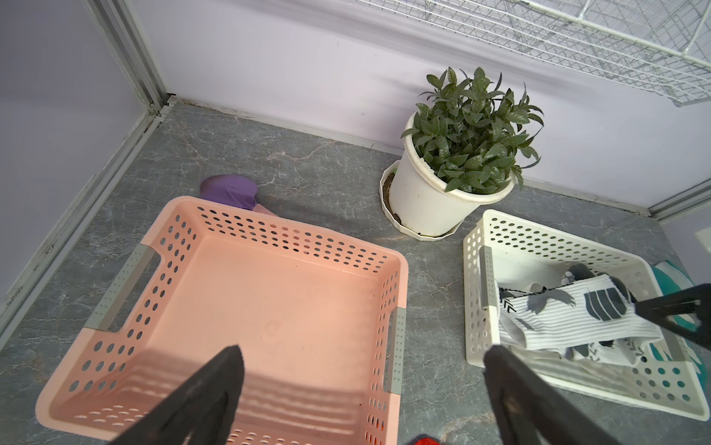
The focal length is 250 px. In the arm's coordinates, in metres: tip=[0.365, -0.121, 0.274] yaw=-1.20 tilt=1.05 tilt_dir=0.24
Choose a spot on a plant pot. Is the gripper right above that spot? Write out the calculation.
Plant pot: at (430, 210)
Spot straight below the gripper: (311, 380)
Offset right in the image ≈ 0.148 m
Offset up in the image ≈ 0.199 m
Image right, in the arm's axes = (cos(yaw), sin(yaw)) = (cos(-1.20), sin(-1.20)) = (0.362, -0.932)
Image up, in the arm's axes = (-sin(yaw), cos(yaw)) = (0.932, 0.362)
Move = offset right × image right + offset up × image up = 0.148 × (0.362, -0.932) + 0.199 × (0.932, 0.362) = (0.239, -0.066) m
Goal = tip + move = (0.365, -0.121) + (0.239, -0.066) = (0.604, -0.187) m
Length of the move = √(0.239² + (-0.066)²) = 0.248 m
Lined up (within 0.02 m)? 0.248 ≥ 0.02, so no
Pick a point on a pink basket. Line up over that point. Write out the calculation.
Pink basket: at (272, 284)
Spot straight below the gripper: (311, 380)
Offset right in the image ≈ -0.065 m
Offset up in the image ≈ 0.107 m
Image right, in the arm's axes = (cos(yaw), sin(yaw)) = (cos(-1.20), sin(-1.20)) = (0.362, -0.932)
Image up, in the arm's axes = (-sin(yaw), cos(yaw)) = (0.932, 0.362)
Move = offset right × image right + offset up × image up = -0.065 × (0.362, -0.932) + 0.107 × (0.932, 0.362) = (0.076, 0.099) m
Goal = tip + move = (0.365, -0.121) + (0.076, 0.099) = (0.441, -0.022) m
Length of the move = √(0.076² + 0.099²) = 0.125 m
Already lined up (within 0.02 m)? 0.125 ≥ 0.02, so no
